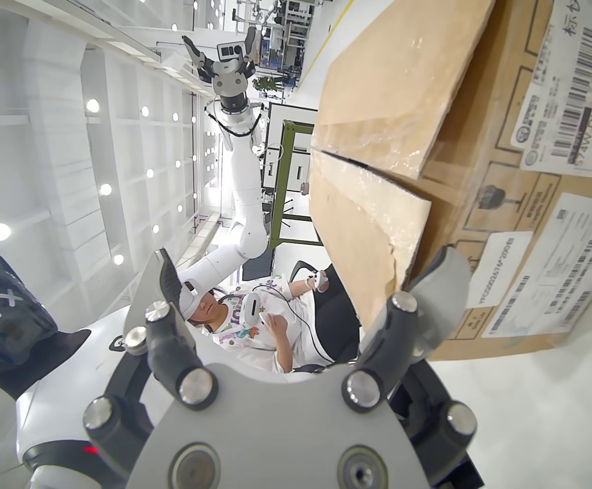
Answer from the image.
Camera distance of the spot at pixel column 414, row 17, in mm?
The camera is 121 mm from the spot at pixel column 414, row 17.
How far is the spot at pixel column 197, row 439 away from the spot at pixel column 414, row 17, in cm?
About 21.6 cm.
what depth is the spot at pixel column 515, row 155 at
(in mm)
Estimated at 83 mm.
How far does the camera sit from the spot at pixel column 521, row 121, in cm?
That's 7.7 cm.
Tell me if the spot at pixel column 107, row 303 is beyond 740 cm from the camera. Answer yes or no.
No.
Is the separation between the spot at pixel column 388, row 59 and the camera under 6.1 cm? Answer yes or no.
No.
